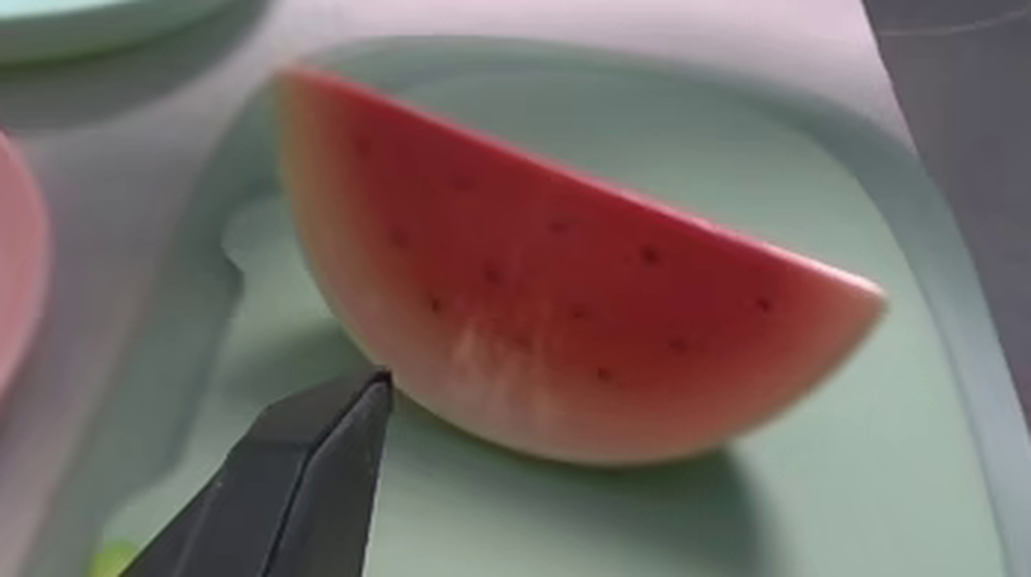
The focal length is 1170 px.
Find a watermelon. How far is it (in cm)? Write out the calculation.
Location: (572, 319)
Endpoints: (292, 212), (789, 403)
Span in the image = √((789 − 292)² + (403 − 212)²) = 532 px
Physical span ≈ 11.3 cm
Distance from the camera = focal length × physical span / span in the image = 1170 × 11.3 / 532 = 24.9 cm
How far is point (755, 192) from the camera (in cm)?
35.8
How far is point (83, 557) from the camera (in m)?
0.235
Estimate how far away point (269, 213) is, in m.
0.314
